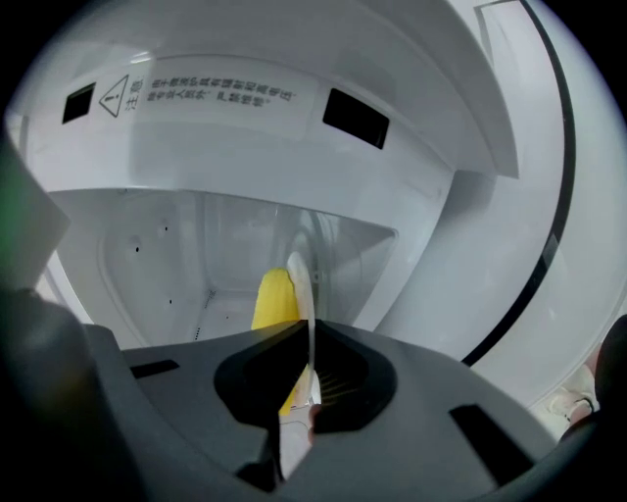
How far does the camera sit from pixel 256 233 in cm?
31.4

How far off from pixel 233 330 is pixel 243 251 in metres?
0.18

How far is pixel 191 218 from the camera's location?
0.23 meters

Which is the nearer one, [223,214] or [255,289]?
[223,214]

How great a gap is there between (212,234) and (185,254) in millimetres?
69

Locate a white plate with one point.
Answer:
(305, 294)

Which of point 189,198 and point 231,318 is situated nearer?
point 189,198

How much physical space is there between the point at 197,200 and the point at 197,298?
0.21m

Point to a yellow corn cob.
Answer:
[273,298]

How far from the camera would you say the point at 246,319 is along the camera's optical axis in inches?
12.07

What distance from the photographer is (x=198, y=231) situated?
0.26m

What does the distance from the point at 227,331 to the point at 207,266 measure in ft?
0.51

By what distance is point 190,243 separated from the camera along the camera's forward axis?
24.4cm

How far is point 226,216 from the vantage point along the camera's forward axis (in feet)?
0.91

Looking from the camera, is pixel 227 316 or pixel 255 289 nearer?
pixel 227 316

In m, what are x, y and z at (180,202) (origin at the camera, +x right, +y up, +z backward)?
(-0.228, 0.080, -0.198)

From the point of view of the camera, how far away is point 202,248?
277 millimetres

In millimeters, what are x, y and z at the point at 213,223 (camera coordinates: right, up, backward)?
(-210, 55, -273)

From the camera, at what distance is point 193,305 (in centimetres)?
25.1
